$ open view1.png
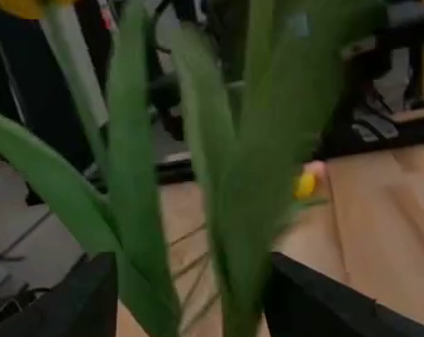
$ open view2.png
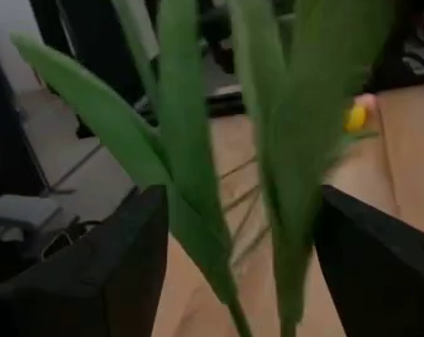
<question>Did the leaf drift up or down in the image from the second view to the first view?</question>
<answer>Down.</answer>
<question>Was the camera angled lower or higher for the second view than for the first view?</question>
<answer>Lower.</answer>
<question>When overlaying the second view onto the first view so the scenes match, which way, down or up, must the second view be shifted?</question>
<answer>Down.</answer>
